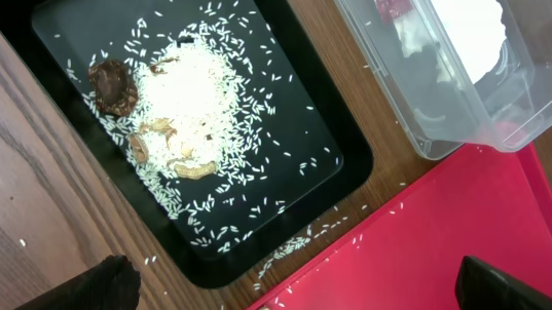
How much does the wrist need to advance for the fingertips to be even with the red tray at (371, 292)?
Something like 17.9 centimetres.

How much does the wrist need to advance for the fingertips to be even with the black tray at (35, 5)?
Something like 20.4 centimetres.

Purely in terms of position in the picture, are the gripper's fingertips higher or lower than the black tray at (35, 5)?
In the picture, the gripper's fingertips appear lower than the black tray at (35, 5).

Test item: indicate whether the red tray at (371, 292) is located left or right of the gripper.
Going by the photo, right.

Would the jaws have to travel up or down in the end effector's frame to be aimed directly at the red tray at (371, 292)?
To aim directly at the red tray at (371, 292), the end effector must shift, in its own frame, down.

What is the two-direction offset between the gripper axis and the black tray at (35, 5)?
The in-plane displacement from the gripper axis to the black tray at (35, 5) amounts to 19.9 centimetres to the left and 6.4 centimetres up.

